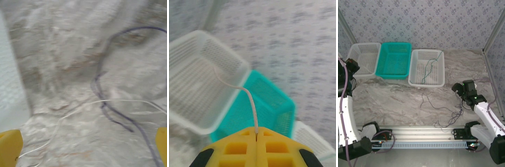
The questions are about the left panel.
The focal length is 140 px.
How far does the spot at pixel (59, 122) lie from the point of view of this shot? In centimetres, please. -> 22.4
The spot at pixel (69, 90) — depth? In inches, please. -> 8.8
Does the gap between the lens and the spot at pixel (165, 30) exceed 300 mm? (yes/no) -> no
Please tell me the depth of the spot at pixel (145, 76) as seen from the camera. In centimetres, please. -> 17.3
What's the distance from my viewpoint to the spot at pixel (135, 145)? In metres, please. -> 0.169
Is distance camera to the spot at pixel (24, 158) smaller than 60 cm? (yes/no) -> yes
